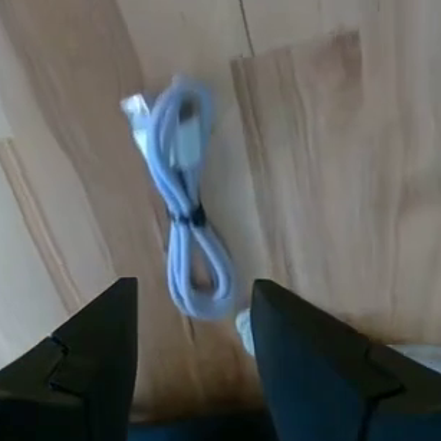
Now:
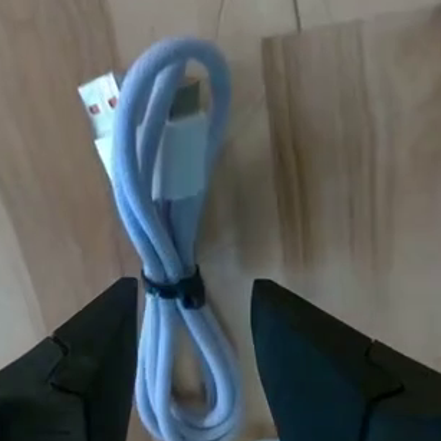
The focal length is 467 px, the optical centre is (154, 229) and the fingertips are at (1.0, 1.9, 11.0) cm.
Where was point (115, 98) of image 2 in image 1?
[145, 111]
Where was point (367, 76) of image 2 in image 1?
[296, 79]
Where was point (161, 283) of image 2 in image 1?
[179, 216]
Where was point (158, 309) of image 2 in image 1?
[179, 231]
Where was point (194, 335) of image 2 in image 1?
[202, 244]
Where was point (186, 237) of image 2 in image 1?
[192, 187]
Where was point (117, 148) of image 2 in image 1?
[150, 148]
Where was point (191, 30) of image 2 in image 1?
[186, 57]
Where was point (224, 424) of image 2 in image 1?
[225, 298]
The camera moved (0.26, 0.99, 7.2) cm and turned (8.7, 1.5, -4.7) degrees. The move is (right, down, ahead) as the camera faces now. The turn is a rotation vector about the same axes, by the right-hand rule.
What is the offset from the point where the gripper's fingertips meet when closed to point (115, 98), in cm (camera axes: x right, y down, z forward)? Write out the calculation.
Same point in image 1: (145, 111)
Lens distortion: small
Corrected for the turn = (145, 111) rotated by (-8.7, -1.5, 4.7) degrees = (140, 183)
Disparity in y = 183 - 98 = 85 px
Pixels from centre = 183 - 229 = -46 px
Depth = (focal length * move down - pixels from centre * move ahead) / disparity = (467 * 0.99 - (-46) * 7.2) / 85 = (462.33 - (-331.2)) / 85 = 793.53 / 85 = 9.3 cm
Right of the camera = (x - centre x) * depth / focal length = (115 - 154) * 9.3 / 467 = -0.8 cm
Down from the camera = (y - centre y) * depth / focal length = (98 - 229) * 9.3 / 467 = -2.6 cm
From the fingertips = (right, down, depth) - fingertips = (-0.8, -2.6, 9.3) - (1.0, 1.9, 11.0) = (-1.8, -4.5, -1.7) cm
Is that point where the fingertips would close? no
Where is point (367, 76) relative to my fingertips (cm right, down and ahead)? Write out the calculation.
Same point in image 1: (296, 79)
Lens distortion: small
Corrected for the turn = (296, 79) rotated by (-8.7, -1.5, 4.7) degrees = (287, 166)
Disparity in y = 166 - 76 = 90 px
Pixels from centre = 166 - 229 = -63 px
Depth = (focal length * move down - pixels from centre * move ahead) / disparity = (467 * 0.99 - (-63) * 7.2) / 90 = (462.33 - (-453.6)) / 90 = 915.93 / 90 = 10.2 cm
Right of the camera = (x - centre x) * depth / focal length = (367 - 154) * 10.2 / 467 = 4.7 cm
Down from the camera = (y - centre y) * depth / focal length = (76 - 229) * 10.2 / 467 = -3.3 cm
From the fingertips = (right, down, depth) - fingertips = (4.7, -3.3, 10.2) - (1.0, 1.9, 11.0) = (3.7, -5.2, -0.8) cm
Is that point where the fingertips would close? no
